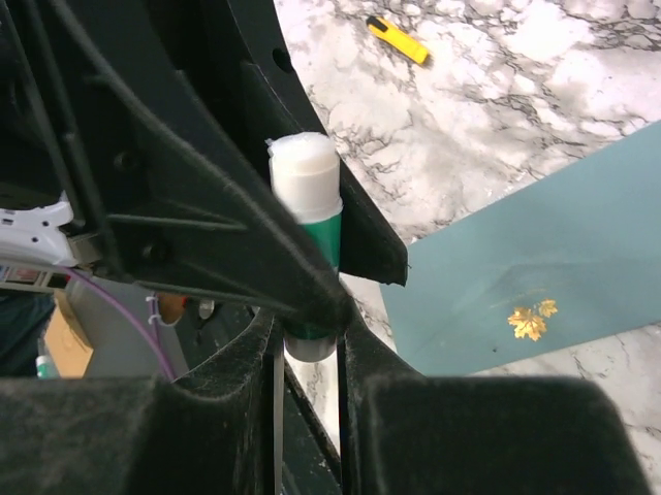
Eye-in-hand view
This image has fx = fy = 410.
### Give me the depth of pixel [359, 262].
4.9 in.

### Check whether the distance from the camera to pixel [458, 36] is below 30 in. (Y/N)
Y.

### What's the depth of pixel [128, 278] in this frame?
5.1 in.

### Distance from pixel [479, 107] to pixel [571, 212]?
4.5 in.

### Find the distance between pixel [128, 278] and pixel [40, 340].
38.3 in.

### Could you tell me how far apart pixel [359, 262] and pixel [627, 99] really are?
9.7 in.

### What depth does the camera see pixel [627, 99] at?
10.2 in.

### From the camera, how far is pixel [571, 212]?
10.5 in.

